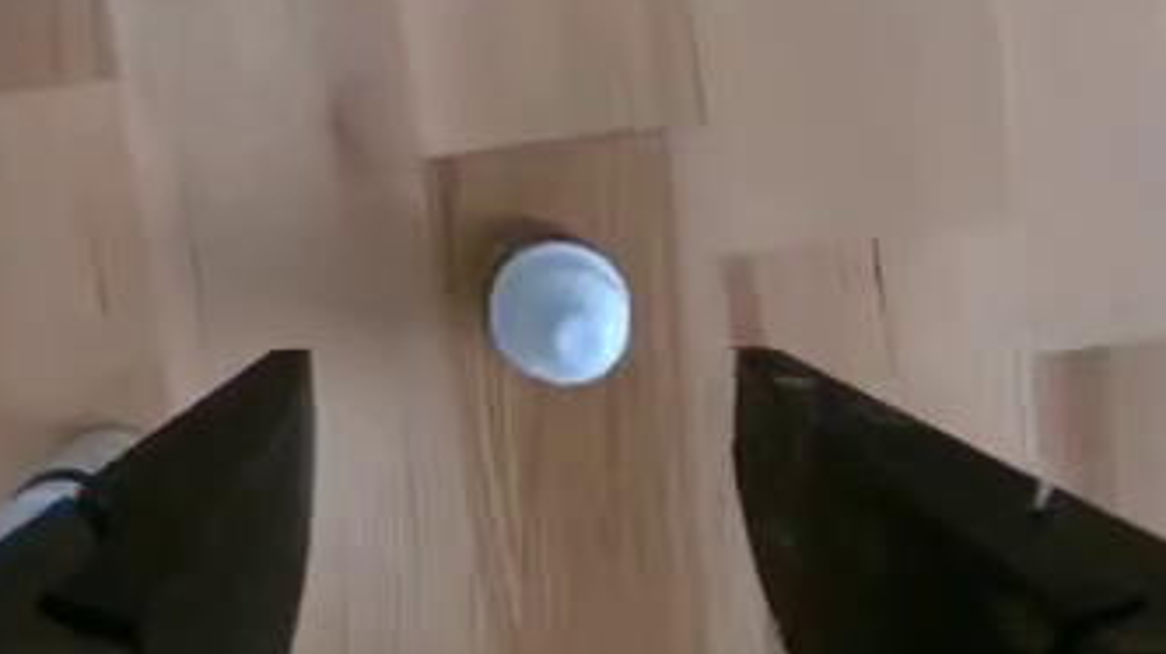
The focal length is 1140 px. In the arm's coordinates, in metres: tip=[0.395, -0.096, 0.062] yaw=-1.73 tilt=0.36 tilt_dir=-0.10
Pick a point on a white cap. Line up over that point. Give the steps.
White cap: pixel (561, 316)
Spot straight below the gripper: (506, 347)
Offset right in the picture ≈ 0.007 m
Offset up in the picture ≈ 0.004 m
Picture right, in the arm's axes = (cos(yaw), sin(yaw)) = (cos(-1.73), sin(-1.73)) = (-0.159, -0.987)
Picture up, in the arm's axes = (-sin(yaw), cos(yaw)) = (0.987, -0.159)
Move = offset right × picture right + offset up × picture up = 0.007 × (-0.159, -0.987) + 0.004 × (0.987, -0.159) = (0.003, -0.008) m
Goal = tip + move = (0.395, -0.096) + (0.003, -0.008) = (0.398, -0.104) m
Distance to move = √(0.003² + (-0.008)²) = 0.009 m
Lined up before the move (within 0.02 m)? 0.009 < 0.02, so yes
